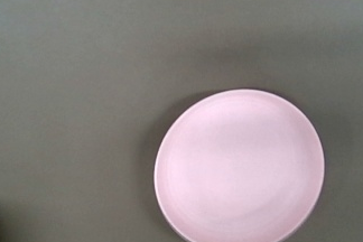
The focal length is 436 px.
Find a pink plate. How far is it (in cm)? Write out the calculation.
Pixel: (241, 172)
Edge pixels: (154, 172), (324, 172)
Size in the image = 324 - 154 = 170 px
Real size: about 20.0 cm
Distance = focal length * real size / size in the image = 436 * 20.0 / 170 = 51.3 cm
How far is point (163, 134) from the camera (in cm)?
51.4
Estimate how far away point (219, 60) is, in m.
0.497
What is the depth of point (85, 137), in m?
0.507
